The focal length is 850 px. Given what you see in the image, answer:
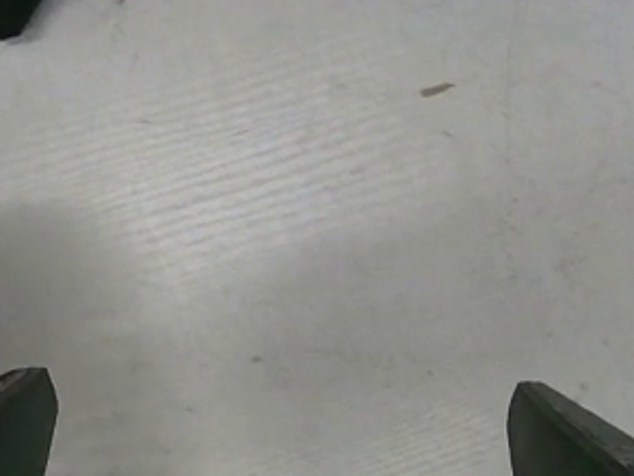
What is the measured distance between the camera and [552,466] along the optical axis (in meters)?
0.12

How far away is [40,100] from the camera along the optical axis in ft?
1.06

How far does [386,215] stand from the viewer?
0.33m

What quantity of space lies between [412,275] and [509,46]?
0.307 ft

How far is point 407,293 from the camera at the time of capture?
0.33 m

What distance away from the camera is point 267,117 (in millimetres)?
326

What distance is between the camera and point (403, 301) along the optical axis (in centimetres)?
32.8

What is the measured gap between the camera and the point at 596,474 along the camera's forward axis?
101 mm

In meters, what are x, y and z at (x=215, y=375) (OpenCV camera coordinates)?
(-0.039, 0.053, 0.327)

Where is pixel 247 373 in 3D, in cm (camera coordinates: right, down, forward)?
(-2.7, 5.3, 32.7)

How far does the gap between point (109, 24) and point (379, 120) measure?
10.8cm

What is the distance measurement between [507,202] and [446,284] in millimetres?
39

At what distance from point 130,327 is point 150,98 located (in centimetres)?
8.8

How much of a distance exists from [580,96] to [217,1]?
0.14 meters

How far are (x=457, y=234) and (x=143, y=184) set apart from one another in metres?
0.12

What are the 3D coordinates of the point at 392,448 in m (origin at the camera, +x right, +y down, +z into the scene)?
(0.030, 0.082, 0.328)

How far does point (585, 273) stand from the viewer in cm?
32.8

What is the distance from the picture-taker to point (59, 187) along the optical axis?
0.33m
